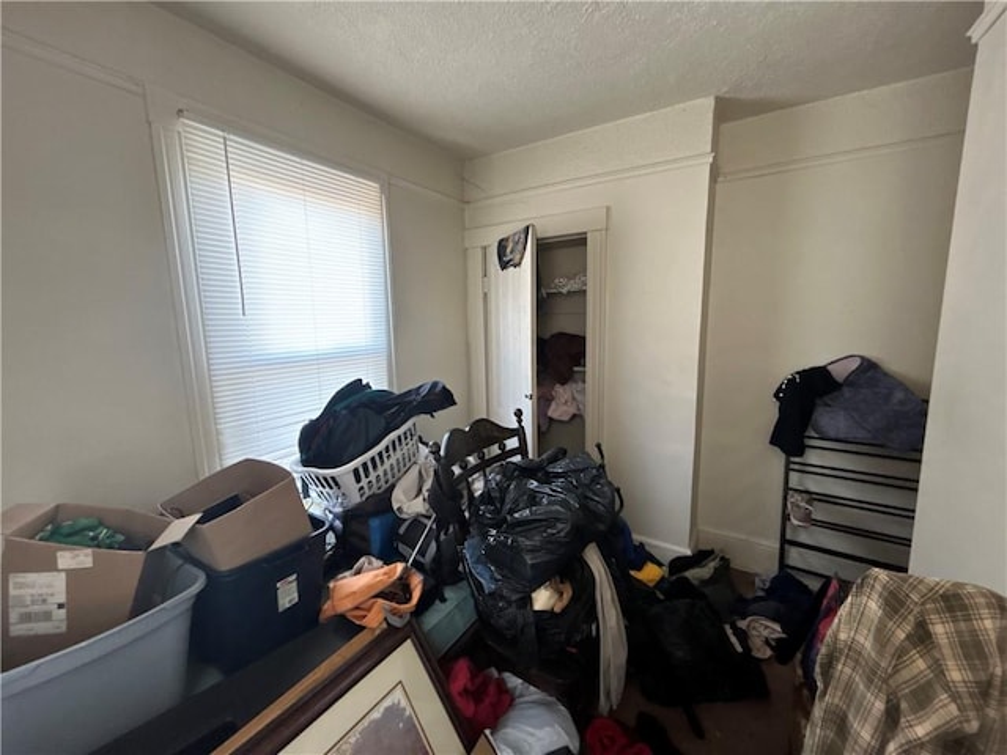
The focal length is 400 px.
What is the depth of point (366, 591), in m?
1.23
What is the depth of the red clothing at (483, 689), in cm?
123.4
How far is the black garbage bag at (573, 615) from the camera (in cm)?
131.6
